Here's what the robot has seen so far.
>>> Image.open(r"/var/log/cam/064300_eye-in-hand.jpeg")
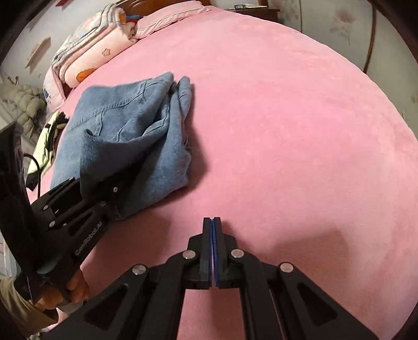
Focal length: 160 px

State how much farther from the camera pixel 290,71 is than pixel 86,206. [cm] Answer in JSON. {"answer_cm": 10.8}
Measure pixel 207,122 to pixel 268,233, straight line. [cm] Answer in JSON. {"answer_cm": 14.9}
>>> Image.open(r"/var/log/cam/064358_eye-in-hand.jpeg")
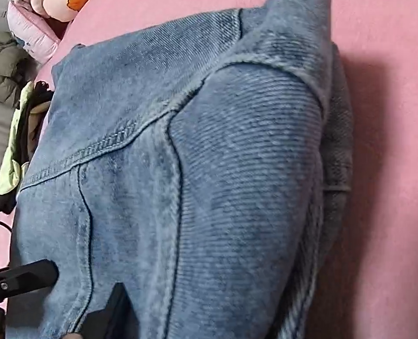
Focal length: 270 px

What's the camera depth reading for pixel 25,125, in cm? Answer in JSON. {"answer_cm": 46.1}
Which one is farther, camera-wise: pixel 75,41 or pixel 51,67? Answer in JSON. {"answer": "pixel 51,67"}
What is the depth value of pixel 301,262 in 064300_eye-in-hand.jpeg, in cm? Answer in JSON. {"answer_cm": 10.8}
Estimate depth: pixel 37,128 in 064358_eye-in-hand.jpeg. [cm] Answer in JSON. {"answer_cm": 49.0}
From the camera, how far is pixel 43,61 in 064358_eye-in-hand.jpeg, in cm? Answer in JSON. {"answer_cm": 115.1}
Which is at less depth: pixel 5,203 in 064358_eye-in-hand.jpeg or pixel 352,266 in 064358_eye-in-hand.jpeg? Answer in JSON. {"answer": "pixel 352,266 in 064358_eye-in-hand.jpeg"}
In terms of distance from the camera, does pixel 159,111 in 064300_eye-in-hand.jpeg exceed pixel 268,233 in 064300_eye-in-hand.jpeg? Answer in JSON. {"answer": true}
